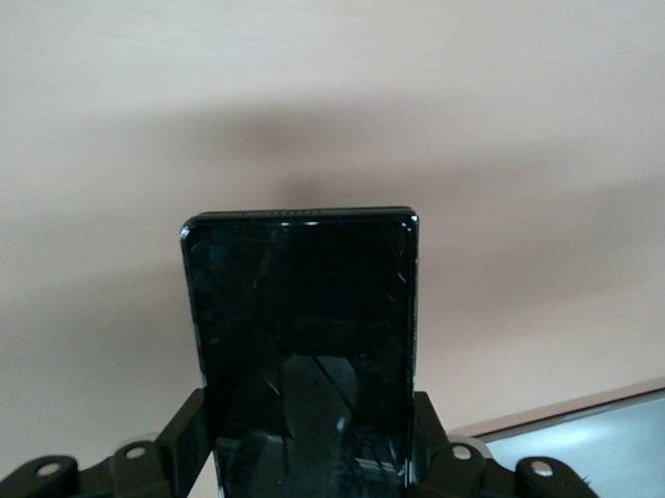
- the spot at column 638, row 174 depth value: 0.310 m.
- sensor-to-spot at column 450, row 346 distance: 0.341 m.
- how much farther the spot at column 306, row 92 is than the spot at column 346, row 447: 0.099 m.
